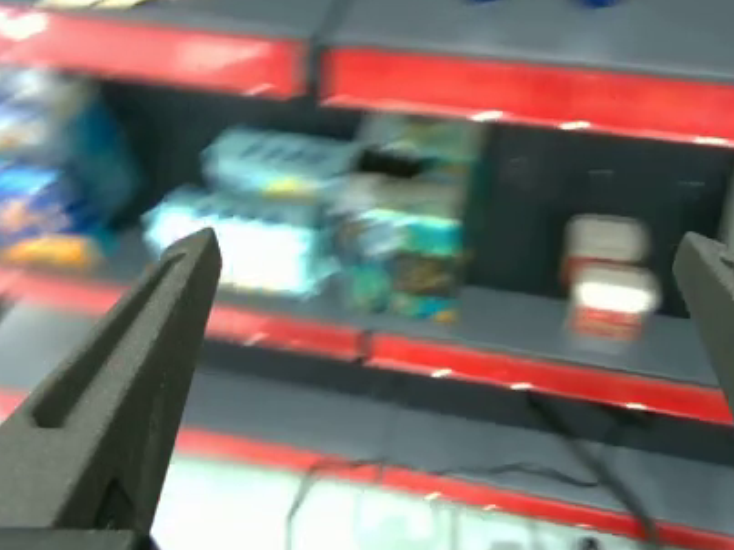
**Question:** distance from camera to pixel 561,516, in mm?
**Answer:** The depth is 1039mm.

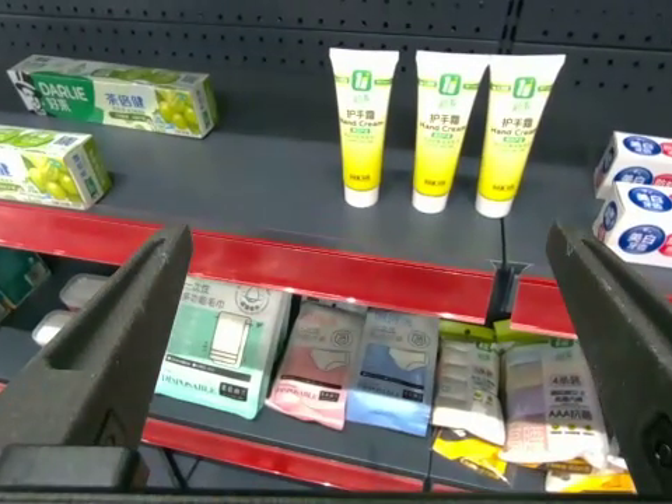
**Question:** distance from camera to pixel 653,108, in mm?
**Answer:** The depth is 493mm.

